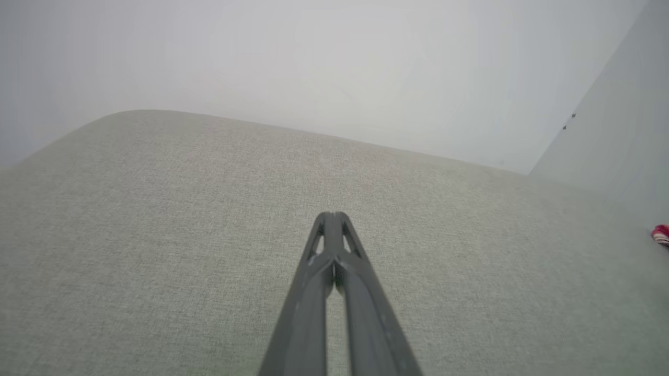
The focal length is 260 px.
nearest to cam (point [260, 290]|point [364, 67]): Point [260, 290]
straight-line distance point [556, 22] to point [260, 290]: 0.801 metres
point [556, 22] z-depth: 0.555 metres
